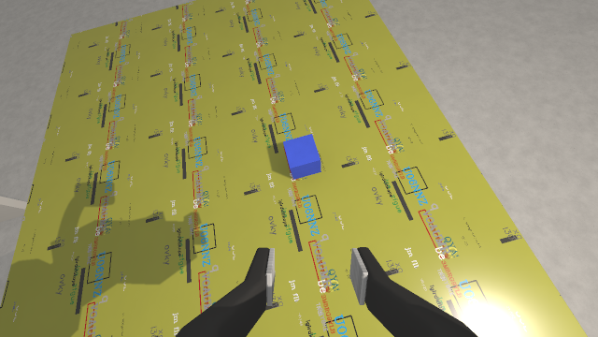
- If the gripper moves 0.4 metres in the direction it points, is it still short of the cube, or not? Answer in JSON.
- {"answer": false}
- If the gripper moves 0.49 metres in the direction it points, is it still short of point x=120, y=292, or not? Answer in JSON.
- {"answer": false}
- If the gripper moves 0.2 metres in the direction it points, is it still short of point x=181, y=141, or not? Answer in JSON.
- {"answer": true}
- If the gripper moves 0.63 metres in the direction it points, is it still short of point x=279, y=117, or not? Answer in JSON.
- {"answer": false}
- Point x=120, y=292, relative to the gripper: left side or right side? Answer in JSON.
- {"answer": "left"}
